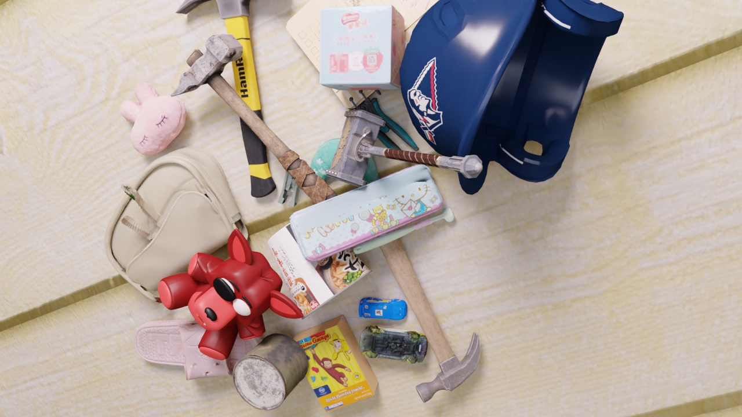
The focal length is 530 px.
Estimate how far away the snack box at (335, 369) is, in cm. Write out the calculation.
Endpoints: (316, 326), (354, 402)
Physical size ≈ 13.6 cm
Apparent size = sqrt((354 - 316)^2 + (402 - 326)^2) = 85 px
Depth = focal length * physical size / apparent size = 530 * 13.6 / 85 = 84.8 cm
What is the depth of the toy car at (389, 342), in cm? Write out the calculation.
Endpoints: (359, 339), (427, 349)
Physical size ≈ 10.6 cm
Apparent size = sqrt((427 - 359)^2 + (349 - 339)^2) = 69 px
Depth = focal length * physical size / apparent size = 530 * 10.6 / 69 = 81.4 cm
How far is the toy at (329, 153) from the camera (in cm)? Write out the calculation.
Endpoints: (319, 146), (375, 180)
Physical size ≈ 9.7 cm
Apparent size = sqrt((375 - 319)^2 + (180 - 146)^2) = 66 px
Depth = focal length * physical size / apparent size = 530 * 9.7 / 66 = 77.9 cm
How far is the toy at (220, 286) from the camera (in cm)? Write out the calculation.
Endpoints: (167, 308), (257, 251)
Physical size ≈ 15.6 cm
Apparent size = sqrt((257 - 167)^2 + (308 - 251)^2) = 107 px
Depth = focal length * physical size / apparent size = 530 * 15.6 / 107 = 77.3 cm
